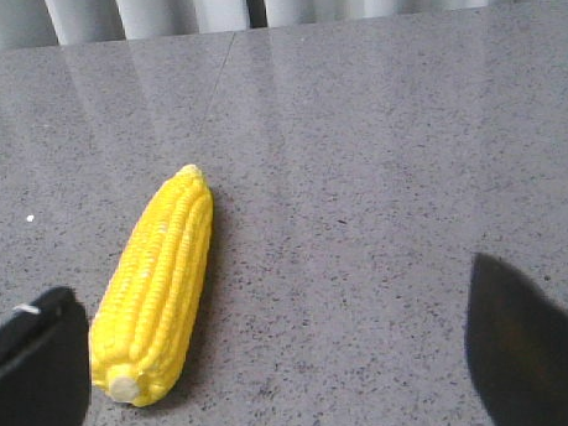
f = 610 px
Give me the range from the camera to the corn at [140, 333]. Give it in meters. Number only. 0.29
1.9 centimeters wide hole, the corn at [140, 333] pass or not No.
